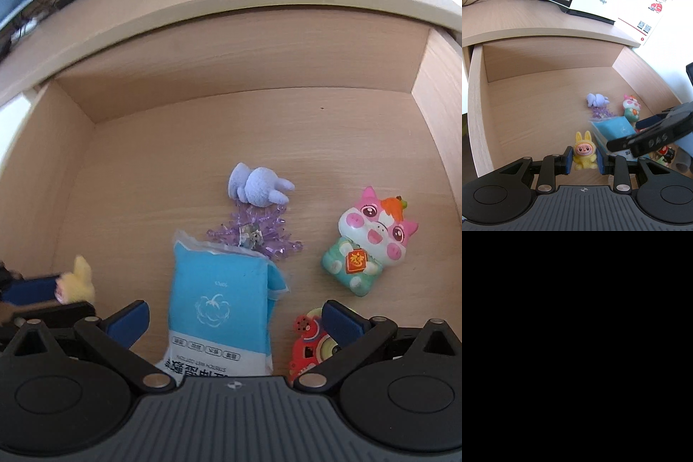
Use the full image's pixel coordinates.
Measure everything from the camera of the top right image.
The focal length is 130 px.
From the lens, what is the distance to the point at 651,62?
0.343 metres

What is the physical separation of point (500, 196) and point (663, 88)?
0.415 metres

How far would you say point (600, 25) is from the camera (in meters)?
0.312

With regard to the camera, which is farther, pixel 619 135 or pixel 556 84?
pixel 556 84

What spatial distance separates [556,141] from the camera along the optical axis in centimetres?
22.6

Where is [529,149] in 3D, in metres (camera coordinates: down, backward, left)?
(0.055, -0.202, 0.078)

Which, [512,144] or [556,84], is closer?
[512,144]

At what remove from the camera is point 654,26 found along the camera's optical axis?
0.280 m

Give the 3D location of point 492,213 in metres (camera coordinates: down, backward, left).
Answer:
(0.042, -0.036, 0.037)

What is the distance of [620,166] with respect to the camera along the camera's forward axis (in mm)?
81

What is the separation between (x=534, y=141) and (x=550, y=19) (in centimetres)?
25.3

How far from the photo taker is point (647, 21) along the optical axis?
28.9 centimetres

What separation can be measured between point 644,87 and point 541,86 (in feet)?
0.986

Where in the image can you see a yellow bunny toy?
(584, 154)

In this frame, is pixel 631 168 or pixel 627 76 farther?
pixel 627 76

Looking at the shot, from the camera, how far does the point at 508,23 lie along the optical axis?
6.88 inches

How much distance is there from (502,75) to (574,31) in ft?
0.591

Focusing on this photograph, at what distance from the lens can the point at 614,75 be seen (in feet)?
1.369
